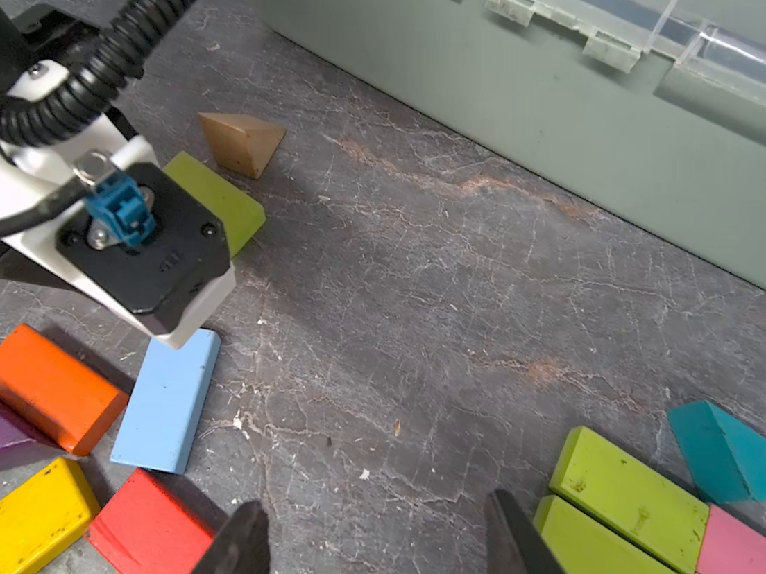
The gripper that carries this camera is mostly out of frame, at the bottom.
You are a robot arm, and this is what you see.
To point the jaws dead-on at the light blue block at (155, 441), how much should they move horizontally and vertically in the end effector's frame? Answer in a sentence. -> It's 3.8 inches left and 2.5 inches down in the gripper's frame.
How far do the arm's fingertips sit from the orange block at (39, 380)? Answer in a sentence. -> The gap between the jaw tips and the orange block at (39, 380) is about 7.5 inches.
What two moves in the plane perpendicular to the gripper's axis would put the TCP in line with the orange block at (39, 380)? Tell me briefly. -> Move the gripper 6.0 inches left and 1.8 inches down.
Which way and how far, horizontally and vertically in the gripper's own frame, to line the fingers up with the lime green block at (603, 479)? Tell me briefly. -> You'd move 4.0 inches right and 3.2 inches down.
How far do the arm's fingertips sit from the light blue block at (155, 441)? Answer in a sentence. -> The gap between the jaw tips and the light blue block at (155, 441) is about 5.7 inches.
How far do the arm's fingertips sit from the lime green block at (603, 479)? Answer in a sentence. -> The gap between the jaw tips and the lime green block at (603, 479) is about 6.1 inches.
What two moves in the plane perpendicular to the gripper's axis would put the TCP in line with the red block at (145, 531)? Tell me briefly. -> Move the gripper 3.7 inches left and 3.3 inches down.
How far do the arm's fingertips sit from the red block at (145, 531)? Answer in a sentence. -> The gap between the jaw tips and the red block at (145, 531) is about 5.5 inches.
